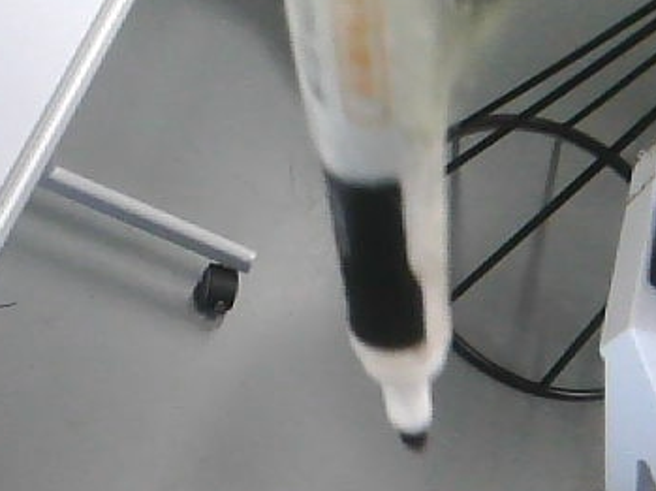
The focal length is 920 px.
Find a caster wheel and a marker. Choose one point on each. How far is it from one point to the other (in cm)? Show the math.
Caster wheel: pixel (213, 294), depth ≈ 116.0 cm
Marker: pixel (382, 213), depth ≈ 11.8 cm
Gap across the image ≈ 10.4 cm
Depth gap = 116.0 - 11.8 = 104.2 cm
Total distance = sqrt(gap across the image^2 + depth gap^2) = sqrt(10.4^2 + 104.2^2) = 104.7 cm
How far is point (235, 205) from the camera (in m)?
1.26
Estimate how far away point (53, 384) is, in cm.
110.3
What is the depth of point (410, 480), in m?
1.17
